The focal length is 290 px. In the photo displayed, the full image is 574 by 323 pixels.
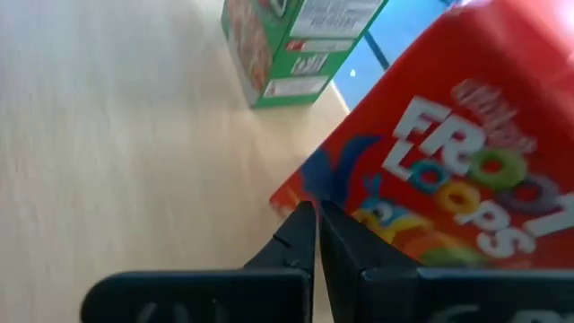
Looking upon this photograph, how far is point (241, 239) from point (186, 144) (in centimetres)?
5.5

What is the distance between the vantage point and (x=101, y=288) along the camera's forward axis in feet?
0.118

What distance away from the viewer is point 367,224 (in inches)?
4.08

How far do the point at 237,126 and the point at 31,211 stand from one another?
0.096m

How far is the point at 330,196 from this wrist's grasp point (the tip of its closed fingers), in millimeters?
8

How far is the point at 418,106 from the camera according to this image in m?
0.073

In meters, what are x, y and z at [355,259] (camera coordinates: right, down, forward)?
(0.014, 0.021, 0.063)

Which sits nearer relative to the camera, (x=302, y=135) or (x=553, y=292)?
(x=553, y=292)

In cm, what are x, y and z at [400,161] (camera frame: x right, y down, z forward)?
(3.1, 0.0, 8.4)

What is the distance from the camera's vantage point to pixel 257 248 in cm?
13.8

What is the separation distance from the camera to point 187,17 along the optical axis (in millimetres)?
181

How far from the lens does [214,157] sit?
150 mm

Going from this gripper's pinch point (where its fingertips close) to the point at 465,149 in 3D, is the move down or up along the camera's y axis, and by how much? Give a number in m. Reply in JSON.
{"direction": "up", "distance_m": 0.021}

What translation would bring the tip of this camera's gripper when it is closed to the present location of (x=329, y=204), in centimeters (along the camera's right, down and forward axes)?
(0.3, -0.4, -0.8)

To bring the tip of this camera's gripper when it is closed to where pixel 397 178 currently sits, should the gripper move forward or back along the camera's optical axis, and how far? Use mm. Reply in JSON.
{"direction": "back", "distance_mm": 22}

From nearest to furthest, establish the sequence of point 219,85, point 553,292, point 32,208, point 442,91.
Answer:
point 553,292, point 442,91, point 32,208, point 219,85

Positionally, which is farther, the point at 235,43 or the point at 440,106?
the point at 235,43

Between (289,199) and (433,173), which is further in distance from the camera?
(289,199)

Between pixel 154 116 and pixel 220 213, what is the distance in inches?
2.39

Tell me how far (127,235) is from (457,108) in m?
0.128

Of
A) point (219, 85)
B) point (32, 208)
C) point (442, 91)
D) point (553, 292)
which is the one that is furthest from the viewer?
point (219, 85)

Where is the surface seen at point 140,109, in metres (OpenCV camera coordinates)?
(-0.076, -0.026, 0.146)

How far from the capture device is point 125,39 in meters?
0.159

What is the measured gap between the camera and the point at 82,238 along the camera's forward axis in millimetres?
116

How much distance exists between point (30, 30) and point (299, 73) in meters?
0.134

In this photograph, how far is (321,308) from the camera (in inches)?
5.34

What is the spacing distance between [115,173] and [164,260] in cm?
4.5
